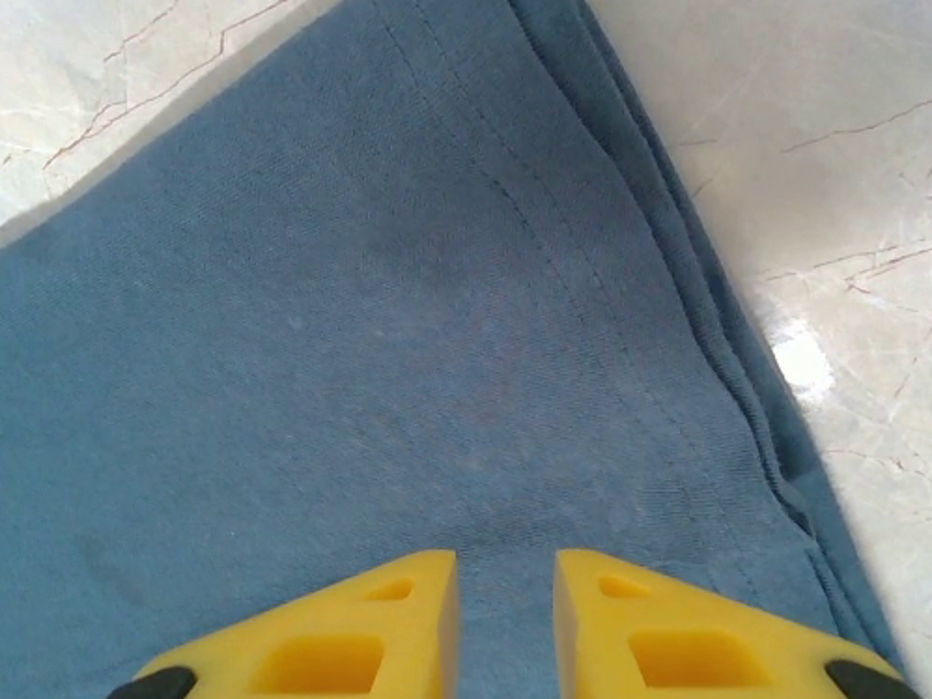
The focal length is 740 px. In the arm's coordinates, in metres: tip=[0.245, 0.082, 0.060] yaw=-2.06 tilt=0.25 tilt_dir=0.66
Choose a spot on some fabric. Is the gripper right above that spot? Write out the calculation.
Fabric: pixel (402, 303)
Going straight down, the gripper lands at: (560, 407)
Gap right in the picture ≈ -0.031 m
Gap up in the picture ≈ 0.018 m
Picture right, in the arm's axes = (cos(yaw), sin(yaw)) = (cos(-2.06), sin(-2.06)) = (-0.470, -0.883)
Picture up, in the arm's axes = (-sin(yaw), cos(yaw)) = (0.883, -0.470)
Move = gap right * picture right + gap up * picture up = -0.031 * (-0.470, -0.883) + 0.018 * (0.883, -0.470) = (0.030, 0.019) m
New position = tip + move = (0.245, 0.082) + (0.030, 0.019) = (0.275, 0.101) m
Length of the move = sqrt(0.030^2 + 0.019^2) = 0.036 m
Lined up (within 0.02 m)? 0.036 >= 0.02, so no
